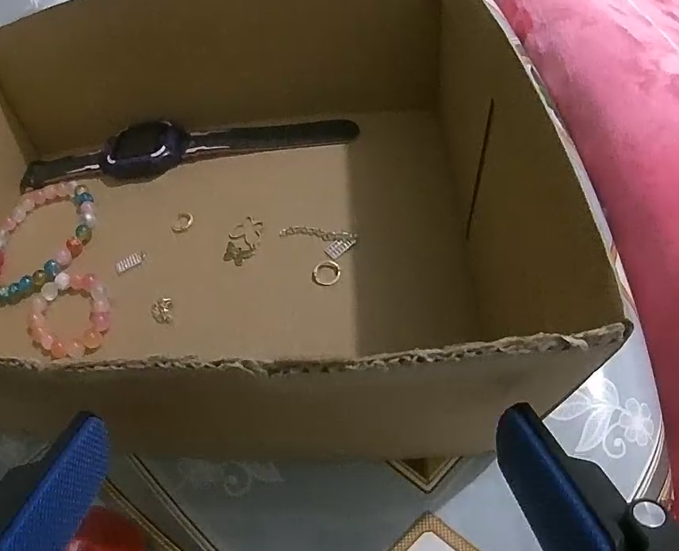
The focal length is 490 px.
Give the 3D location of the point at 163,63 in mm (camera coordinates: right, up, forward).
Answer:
(-103, 128, 260)

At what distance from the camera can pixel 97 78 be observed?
0.857 ft

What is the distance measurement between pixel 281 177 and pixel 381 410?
0.594ft

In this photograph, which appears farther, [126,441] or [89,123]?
[89,123]

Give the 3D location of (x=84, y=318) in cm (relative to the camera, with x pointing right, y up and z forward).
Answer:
(-13.2, -2.2, 22.8)

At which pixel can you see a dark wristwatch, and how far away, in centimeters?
(146,147), 27.6 centimeters

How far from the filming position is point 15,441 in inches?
7.56

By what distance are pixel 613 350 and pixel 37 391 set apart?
5.82 inches

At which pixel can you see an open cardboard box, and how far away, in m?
[226, 398], 0.112 m

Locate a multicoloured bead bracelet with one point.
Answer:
[39,245]

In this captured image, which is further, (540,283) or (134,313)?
(134,313)

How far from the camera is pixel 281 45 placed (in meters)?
0.26

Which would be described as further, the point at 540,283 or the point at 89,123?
the point at 89,123

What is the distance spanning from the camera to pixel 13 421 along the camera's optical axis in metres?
0.16

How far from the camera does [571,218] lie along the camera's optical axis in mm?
117

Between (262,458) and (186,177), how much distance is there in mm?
174

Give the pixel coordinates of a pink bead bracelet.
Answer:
(68,313)

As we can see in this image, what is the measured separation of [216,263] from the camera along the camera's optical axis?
0.795 ft

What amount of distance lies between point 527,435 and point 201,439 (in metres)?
0.11

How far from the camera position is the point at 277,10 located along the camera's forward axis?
23.8 cm

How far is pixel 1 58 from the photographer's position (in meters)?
0.24
